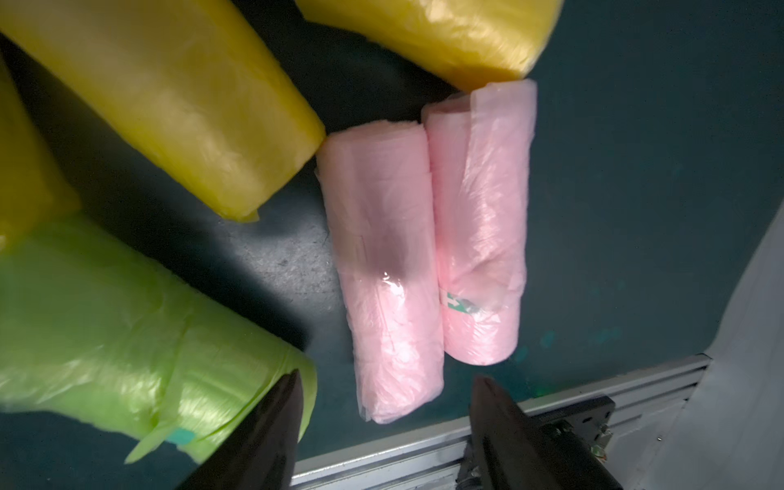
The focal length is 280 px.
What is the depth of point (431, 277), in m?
0.14
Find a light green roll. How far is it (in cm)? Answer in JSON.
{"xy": [123, 353], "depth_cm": 9.3}
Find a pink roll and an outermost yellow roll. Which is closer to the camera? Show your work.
Pink roll: at (480, 126), depth ≈ 10.6 cm
Outermost yellow roll: at (170, 65), depth ≈ 7.4 cm
Compare the depths: 7.4 < 10.6
Closer to the camera: outermost yellow roll
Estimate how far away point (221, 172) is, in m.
0.09
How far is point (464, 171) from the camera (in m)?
0.12
